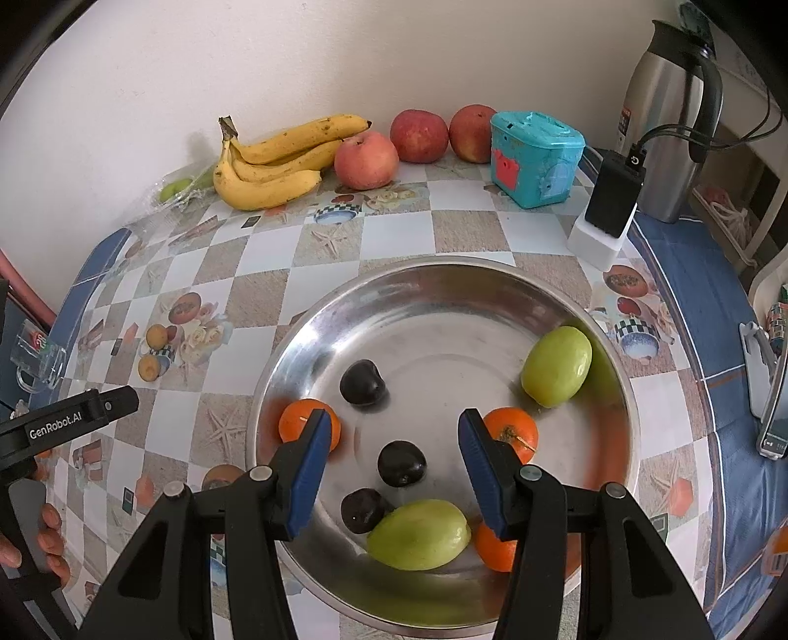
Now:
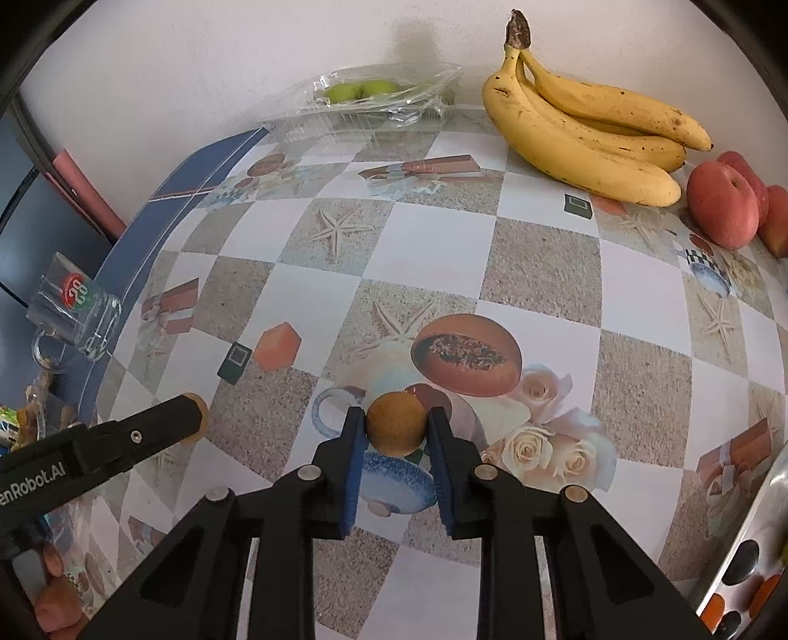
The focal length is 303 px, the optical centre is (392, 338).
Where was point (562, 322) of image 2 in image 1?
[218, 281]
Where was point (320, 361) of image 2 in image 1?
[142, 331]
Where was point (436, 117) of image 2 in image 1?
[200, 199]
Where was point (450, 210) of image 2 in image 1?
[193, 251]
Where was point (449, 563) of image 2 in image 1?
[171, 392]
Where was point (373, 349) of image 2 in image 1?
[157, 319]
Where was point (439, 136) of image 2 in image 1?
[209, 207]
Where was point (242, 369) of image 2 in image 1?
[119, 347]
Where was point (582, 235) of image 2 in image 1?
[242, 237]
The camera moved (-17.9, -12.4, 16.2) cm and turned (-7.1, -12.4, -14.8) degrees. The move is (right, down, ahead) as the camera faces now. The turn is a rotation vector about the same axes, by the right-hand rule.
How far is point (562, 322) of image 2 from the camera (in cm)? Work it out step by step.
In image 1: (218, 281)
Lens distortion: too large to triangulate
Depth: about 13.3 cm
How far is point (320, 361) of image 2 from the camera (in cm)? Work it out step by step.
In image 1: (142, 331)
Lens distortion: too large to triangulate
Depth: about 15.4 cm
